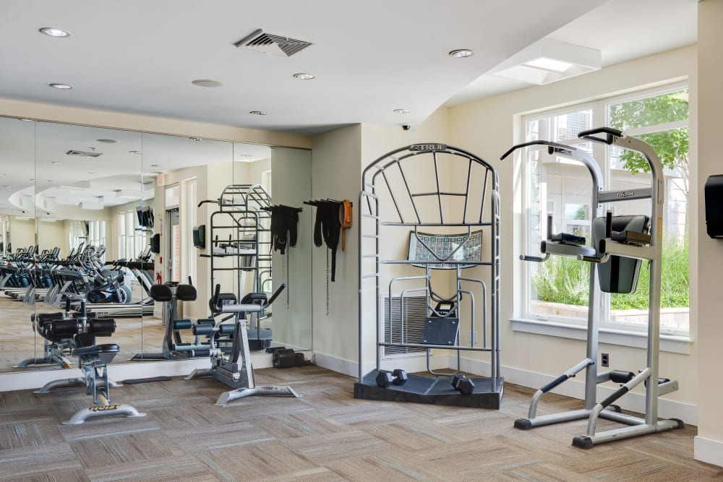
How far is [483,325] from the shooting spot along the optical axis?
6.00 meters

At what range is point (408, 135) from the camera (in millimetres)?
6355

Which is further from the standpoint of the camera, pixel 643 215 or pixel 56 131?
pixel 56 131

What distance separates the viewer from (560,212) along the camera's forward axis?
5.62m

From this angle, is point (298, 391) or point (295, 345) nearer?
point (298, 391)

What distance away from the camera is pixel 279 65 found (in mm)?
4215

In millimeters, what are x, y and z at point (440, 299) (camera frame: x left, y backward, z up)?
(-717, -5789, -531)

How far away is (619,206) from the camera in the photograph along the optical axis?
5.11 m

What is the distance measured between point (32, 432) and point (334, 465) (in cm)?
205

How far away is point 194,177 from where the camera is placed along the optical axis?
19.9ft

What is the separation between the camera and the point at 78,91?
489 cm

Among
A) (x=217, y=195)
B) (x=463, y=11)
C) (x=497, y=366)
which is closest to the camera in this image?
(x=463, y=11)

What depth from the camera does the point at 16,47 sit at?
383 centimetres

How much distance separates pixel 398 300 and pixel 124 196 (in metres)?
2.74

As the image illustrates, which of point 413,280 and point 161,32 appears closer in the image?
point 161,32

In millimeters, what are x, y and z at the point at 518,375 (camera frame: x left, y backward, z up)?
(-1430, -5809, -1222)

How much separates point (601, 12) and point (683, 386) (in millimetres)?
2616

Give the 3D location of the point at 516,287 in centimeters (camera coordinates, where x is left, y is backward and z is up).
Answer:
(-144, -592, -43)

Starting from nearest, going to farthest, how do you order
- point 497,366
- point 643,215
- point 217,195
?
point 643,215 < point 497,366 < point 217,195

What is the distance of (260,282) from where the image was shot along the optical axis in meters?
6.42

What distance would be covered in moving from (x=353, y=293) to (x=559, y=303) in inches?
74.3

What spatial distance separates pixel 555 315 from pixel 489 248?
855 millimetres

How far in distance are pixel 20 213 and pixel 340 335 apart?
3057mm
